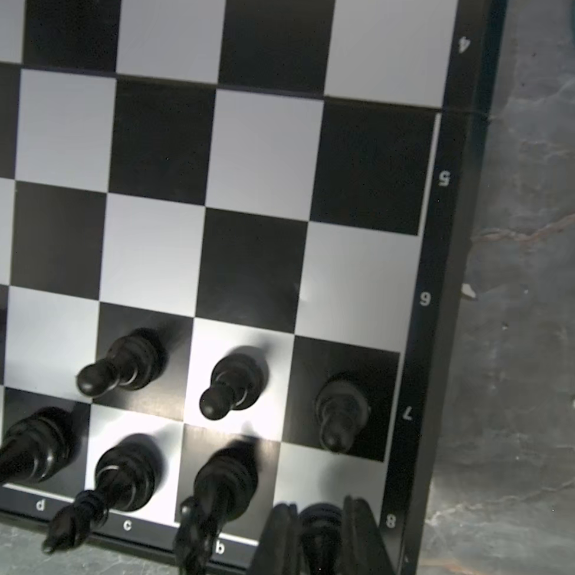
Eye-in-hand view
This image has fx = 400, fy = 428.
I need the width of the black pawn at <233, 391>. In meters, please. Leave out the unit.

0.014

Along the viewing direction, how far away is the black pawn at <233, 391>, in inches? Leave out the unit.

4.2

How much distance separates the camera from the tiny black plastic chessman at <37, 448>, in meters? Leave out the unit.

0.121

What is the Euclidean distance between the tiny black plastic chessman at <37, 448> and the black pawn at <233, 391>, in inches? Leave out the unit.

2.7

